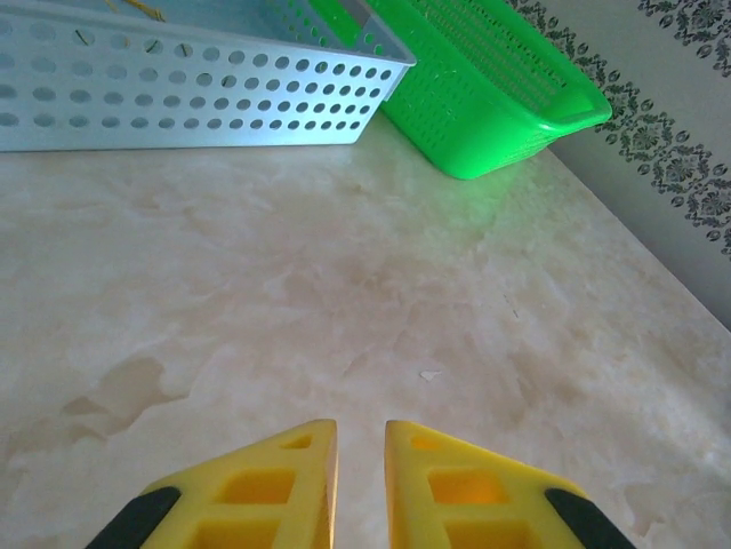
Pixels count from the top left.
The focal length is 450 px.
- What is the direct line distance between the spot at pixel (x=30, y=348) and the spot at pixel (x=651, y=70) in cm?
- roughly 70.6 cm
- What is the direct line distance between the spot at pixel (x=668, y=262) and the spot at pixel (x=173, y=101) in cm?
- roughly 64.3 cm
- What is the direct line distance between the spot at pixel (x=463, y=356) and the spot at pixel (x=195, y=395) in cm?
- roughly 16.7 cm
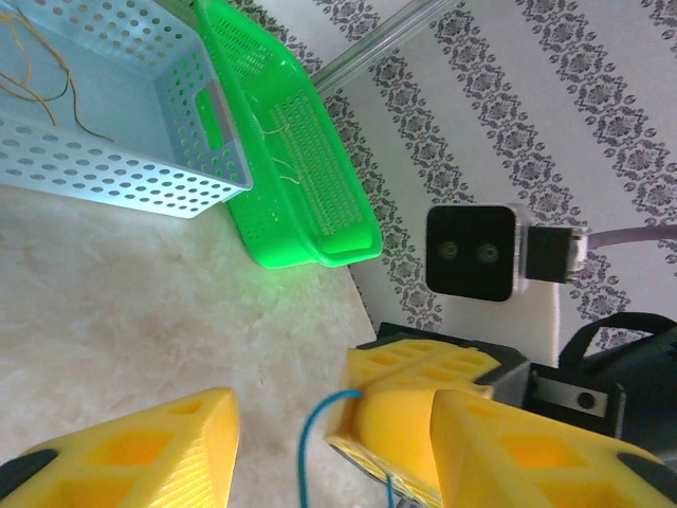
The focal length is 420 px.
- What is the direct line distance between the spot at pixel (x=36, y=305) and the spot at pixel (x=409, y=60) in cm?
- roughly 73.3 cm
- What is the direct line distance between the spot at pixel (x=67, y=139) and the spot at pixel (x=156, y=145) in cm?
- roughly 18.9 cm
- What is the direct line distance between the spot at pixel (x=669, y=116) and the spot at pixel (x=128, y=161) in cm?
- roughly 71.8 cm
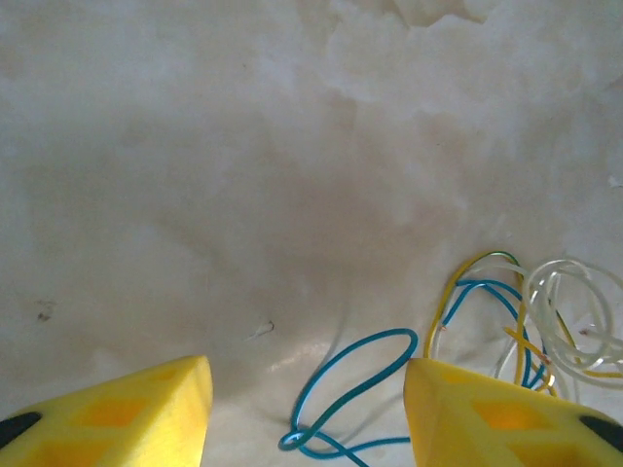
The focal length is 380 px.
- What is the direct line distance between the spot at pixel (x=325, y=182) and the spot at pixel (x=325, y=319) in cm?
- roughly 4.4 cm
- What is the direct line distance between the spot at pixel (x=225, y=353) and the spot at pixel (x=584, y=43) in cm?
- roughly 19.2 cm
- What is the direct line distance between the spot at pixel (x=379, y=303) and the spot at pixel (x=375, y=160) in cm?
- roughly 4.8 cm
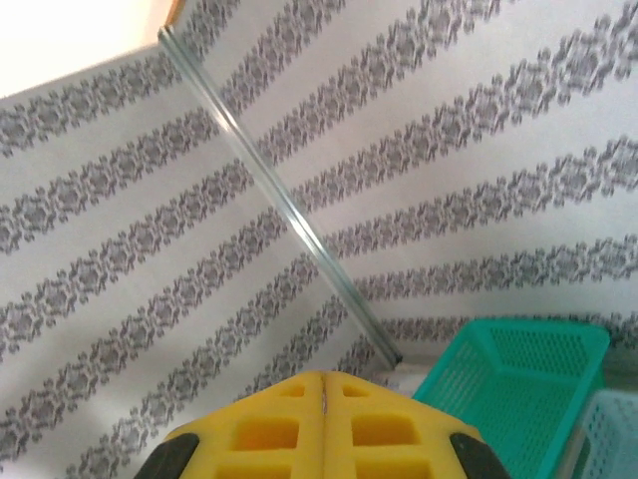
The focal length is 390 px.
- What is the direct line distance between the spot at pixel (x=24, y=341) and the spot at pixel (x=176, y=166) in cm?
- roughly 41.2 cm
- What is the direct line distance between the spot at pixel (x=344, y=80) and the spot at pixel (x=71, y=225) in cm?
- roughly 53.9 cm
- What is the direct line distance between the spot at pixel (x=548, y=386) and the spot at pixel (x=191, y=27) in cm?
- roughly 96.3 cm
